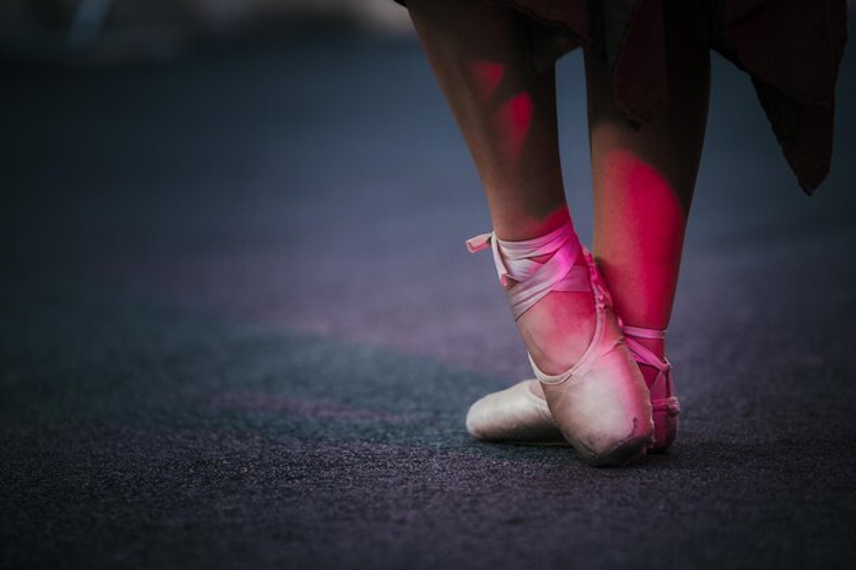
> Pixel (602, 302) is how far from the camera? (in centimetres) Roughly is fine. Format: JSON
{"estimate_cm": 145}
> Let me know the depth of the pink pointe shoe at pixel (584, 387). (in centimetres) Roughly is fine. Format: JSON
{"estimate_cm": 143}
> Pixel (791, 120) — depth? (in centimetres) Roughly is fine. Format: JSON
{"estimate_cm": 147}
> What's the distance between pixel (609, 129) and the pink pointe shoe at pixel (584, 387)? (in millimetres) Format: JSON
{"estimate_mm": 235}
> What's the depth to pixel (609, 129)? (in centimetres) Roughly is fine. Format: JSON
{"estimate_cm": 147}
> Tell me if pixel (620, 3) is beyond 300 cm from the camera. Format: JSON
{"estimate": false}
